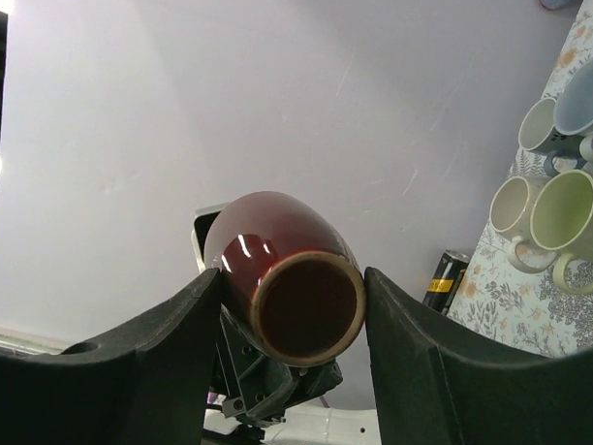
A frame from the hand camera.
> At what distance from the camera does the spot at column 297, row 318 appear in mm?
Around 127 mm
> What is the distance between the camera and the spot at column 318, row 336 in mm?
Around 130 mm
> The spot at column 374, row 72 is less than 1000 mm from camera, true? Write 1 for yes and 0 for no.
1
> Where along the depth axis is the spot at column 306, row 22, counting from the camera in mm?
Around 671 mm
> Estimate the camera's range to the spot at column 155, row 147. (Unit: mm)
Around 737 mm
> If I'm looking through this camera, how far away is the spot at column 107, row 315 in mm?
Around 824 mm
